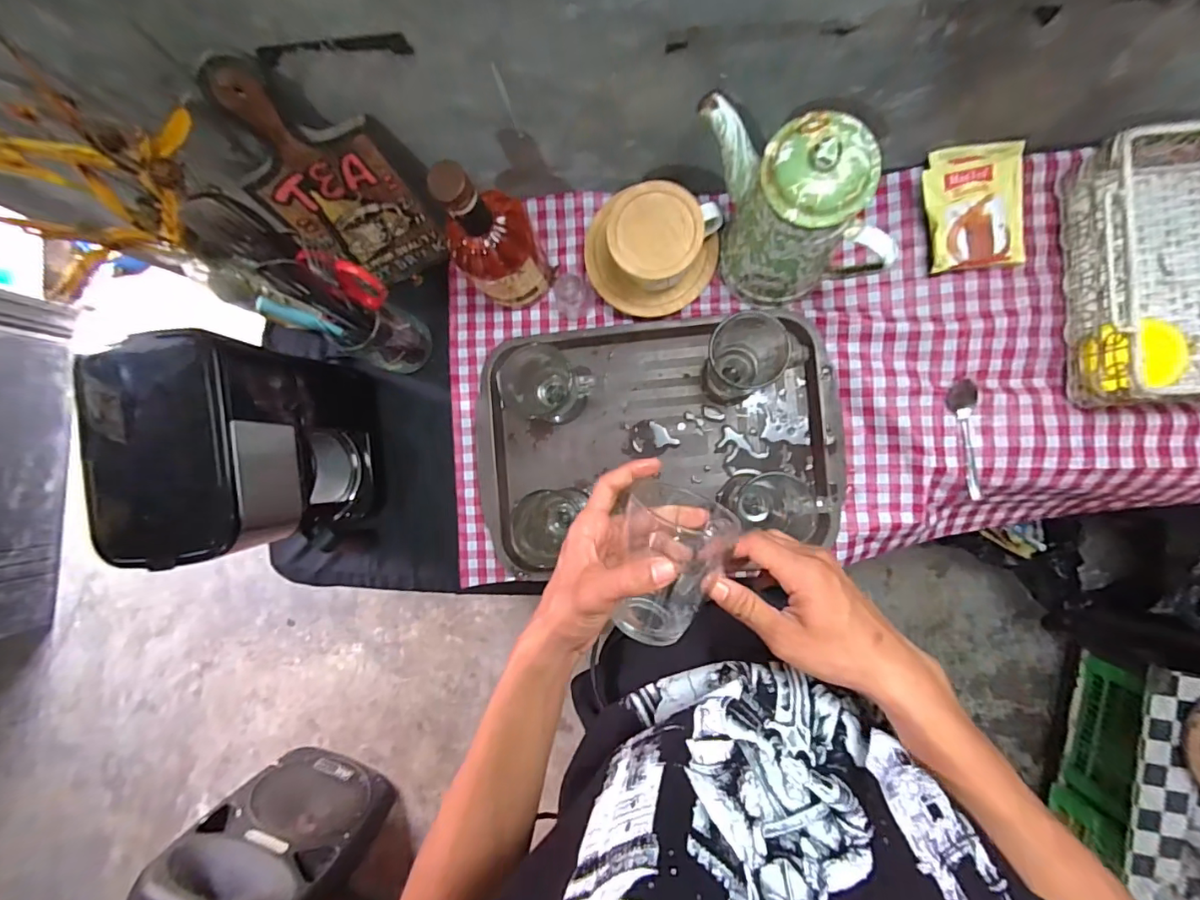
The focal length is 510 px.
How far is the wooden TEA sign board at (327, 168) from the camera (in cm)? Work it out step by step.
Opposite edges: (207, 102), (444, 217)
True span across the view ≈ 27.6 cm
Apparent span = √((444 − 207)² + (217 − 102)²) = 263 px
Depth = focal length × true span ÷ apparent span = 510 × 27.6 ÷ 263 = 53.5 cm
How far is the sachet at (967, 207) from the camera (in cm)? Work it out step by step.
Opposite edges: (972, 144), (972, 269)
True span across the view ≈ 13.6 cm
Apparent span = 269 − 144 = 125 px
Depth = focal length × true span ÷ apparent span = 510 × 13.6 ÷ 125 = 55.5 cm
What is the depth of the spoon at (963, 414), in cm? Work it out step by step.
Opposite edges: (967, 378), (971, 499)
True span across the view ≈ 13.3 cm
Apparent span = √((971 − 967)² + (499 − 378)²) = 121 px
Depth = focal length × true span ÷ apparent span = 510 × 13.3 ÷ 121 = 56.1 cm
